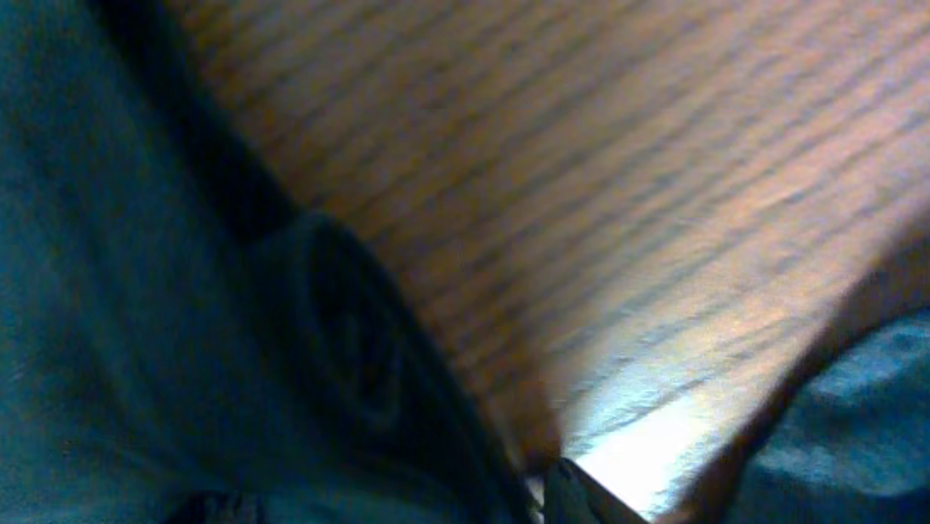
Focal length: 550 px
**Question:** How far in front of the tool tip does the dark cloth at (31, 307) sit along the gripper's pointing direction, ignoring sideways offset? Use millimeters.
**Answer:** Approximately 7 mm.

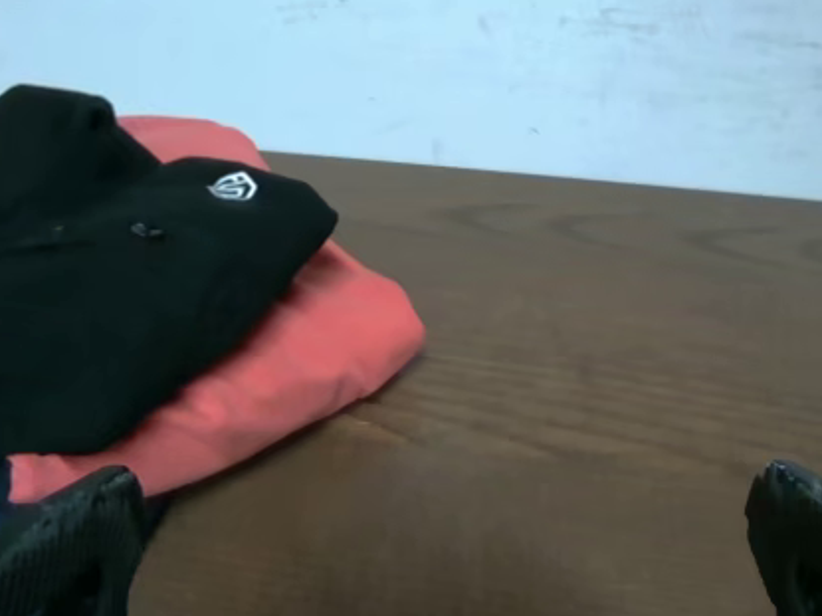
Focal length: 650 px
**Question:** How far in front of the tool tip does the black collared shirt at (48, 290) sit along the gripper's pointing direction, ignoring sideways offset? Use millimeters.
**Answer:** Approximately 144 mm.

